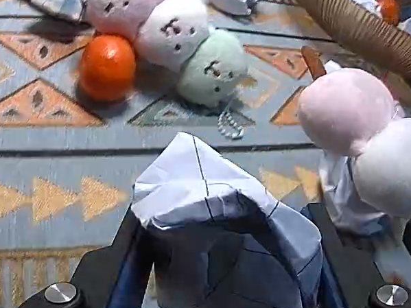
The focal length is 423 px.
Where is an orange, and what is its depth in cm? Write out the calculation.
Position in the image: (109, 66)
Edges: (105, 104), (110, 34)
Size in the image = √((110 - 105)² + (104 - 34)²) = 70 px
True size ≈ 4.2 cm
Distance = focal length × true size / size in the image = 423 × 4.2 / 70 = 25.4 cm
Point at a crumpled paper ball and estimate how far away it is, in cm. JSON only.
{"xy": [229, 245], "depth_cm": 9.9}
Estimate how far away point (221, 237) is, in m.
0.10
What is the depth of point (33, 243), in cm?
17.9
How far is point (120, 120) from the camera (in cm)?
25.3
